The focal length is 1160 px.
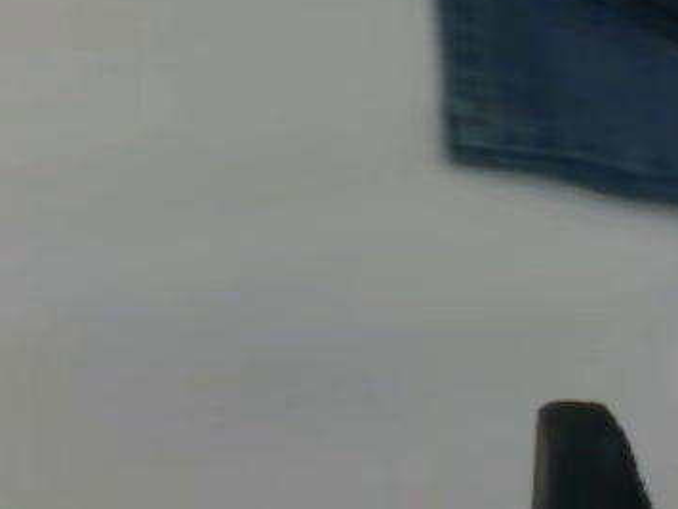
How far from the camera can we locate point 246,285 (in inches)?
17.72

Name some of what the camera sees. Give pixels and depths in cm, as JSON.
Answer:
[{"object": "pants", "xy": [667, 81], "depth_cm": 48.0}]

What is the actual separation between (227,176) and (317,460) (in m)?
0.126

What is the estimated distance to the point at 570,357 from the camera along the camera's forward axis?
437 mm

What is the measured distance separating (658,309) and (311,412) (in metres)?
0.140

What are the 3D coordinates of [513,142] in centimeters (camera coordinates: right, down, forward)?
(7.1, -4.6, 47.5)

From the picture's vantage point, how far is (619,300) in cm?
44.9

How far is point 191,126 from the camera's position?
48.7cm

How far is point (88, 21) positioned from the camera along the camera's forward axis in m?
0.515

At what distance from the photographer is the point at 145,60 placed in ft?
1.655

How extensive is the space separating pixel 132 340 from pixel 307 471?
0.083 meters

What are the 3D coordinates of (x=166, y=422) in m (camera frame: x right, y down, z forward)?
(-0.062, 0.060, 0.423)

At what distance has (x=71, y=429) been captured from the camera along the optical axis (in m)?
0.422

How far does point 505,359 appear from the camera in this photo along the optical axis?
1.430 ft

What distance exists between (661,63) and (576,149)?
55mm
